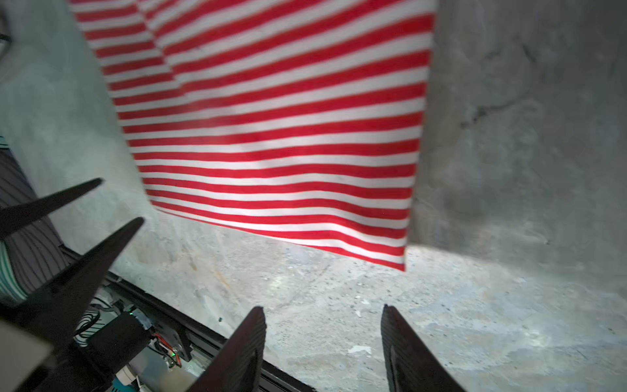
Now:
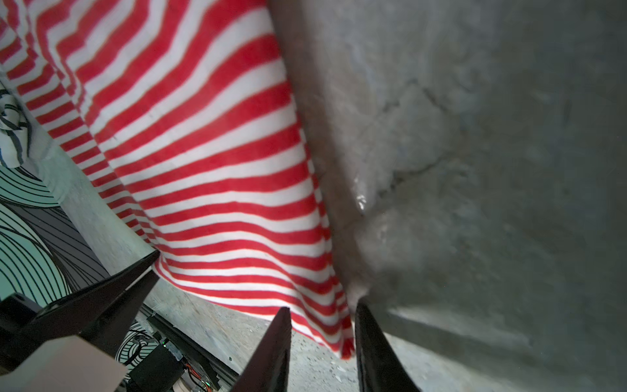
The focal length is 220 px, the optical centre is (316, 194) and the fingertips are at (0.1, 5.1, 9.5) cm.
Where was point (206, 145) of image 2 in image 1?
[323, 64]
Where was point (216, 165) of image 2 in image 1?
[325, 84]
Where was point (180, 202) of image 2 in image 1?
[255, 122]
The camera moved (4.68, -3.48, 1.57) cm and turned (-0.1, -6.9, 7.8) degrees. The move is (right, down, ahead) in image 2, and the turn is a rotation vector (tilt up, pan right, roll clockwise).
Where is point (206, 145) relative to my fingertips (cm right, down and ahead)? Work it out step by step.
Match in image 1: (323, 64)
Lens distortion: small
Corrected for the turn = (323, 64) rotated by (0.1, 6.9, -7.8) degrees = (332, 61)
Parallax in x = 332 − 206 = 126 px
Pixels from centre = 332 − 316 = 16 px
Depth = (focal length × move right − pixels from centre × move ahead) ÷ parallax = (220 × 4.68 − 16 × 1.57) ÷ 126 = (1029.6 − 25.12) ÷ 126 = 1004.48 ÷ 126 = 8.0 cm
Right of the camera ≈ -4.0 cm
Down from the camera ≈ -1.6 cm
From the fingertips = (right, down, depth) − fingertips = (-4.0, -1.6, 8.0) − (0.1, 5.1, 9.5) = (-4.1, -6.7, -1.5) cm
Between the fingers? no
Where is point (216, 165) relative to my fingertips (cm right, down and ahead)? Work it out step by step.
Match in image 1: (325, 84)
Lens distortion: small
Corrected for the turn = (325, 84) rotated by (0.1, 6.9, -7.8) degrees = (336, 81)
Parallax in x = 336 − 216 = 120 px
Pixels from centre = 336 − 316 = 20 px
Depth = (focal length × move right − pixels from centre × move ahead) ÷ parallax = (220 × 4.68 − 20 × 1.57) ÷ 120 = (1029.6 − 31.4) ÷ 120 = 998.2 ÷ 120 = 8.3 cm
Right of the camera = (x − centre x) × depth ÷ focal length = (216 − 316) × 8.3 ÷ 220 = -3.8 cm
Down from the camera = (y − centre y) × depth ÷ focal length = (165 − 194) × 8.3 ÷ 220 = -1.1 cm
From the fingertips = (right, down, depth) − fingertips = (-3.8, -1.1, 8.3) − (0.1, 5.1, 9.5) = (-3.9, -6.2, -1.2) cm
Between the fingers? no
